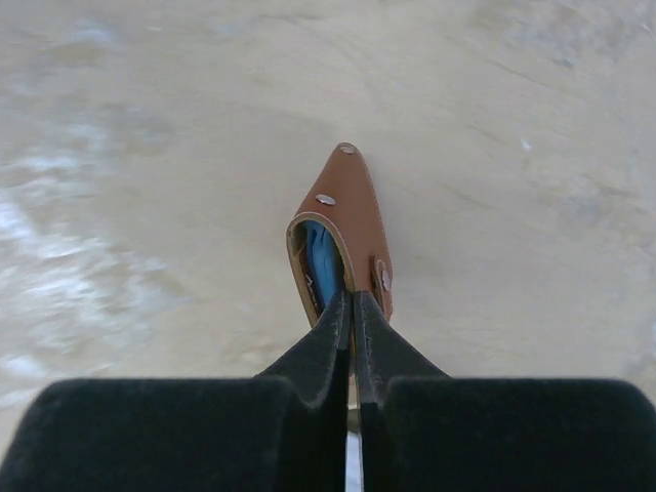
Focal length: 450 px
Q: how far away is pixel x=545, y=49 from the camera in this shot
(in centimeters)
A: 29 centimeters
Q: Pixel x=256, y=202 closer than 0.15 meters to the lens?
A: no
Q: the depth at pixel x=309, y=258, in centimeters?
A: 14 centimeters
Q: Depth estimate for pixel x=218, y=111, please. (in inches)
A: 10 inches
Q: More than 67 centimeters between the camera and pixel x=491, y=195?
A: no
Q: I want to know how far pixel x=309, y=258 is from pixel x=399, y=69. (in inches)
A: 7 inches
